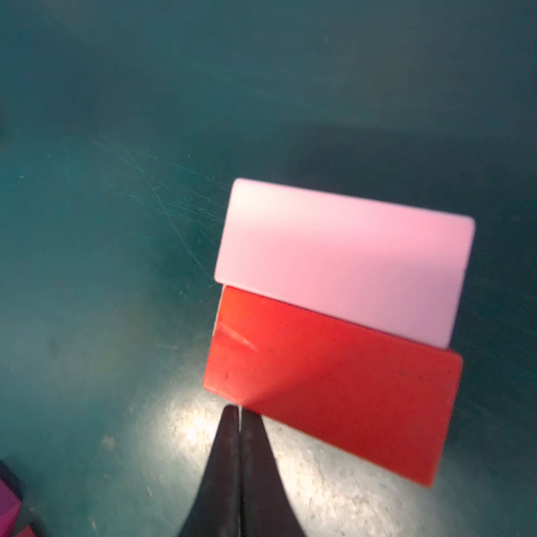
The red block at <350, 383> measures 0.029 m across.
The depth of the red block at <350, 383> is 0.075 m.
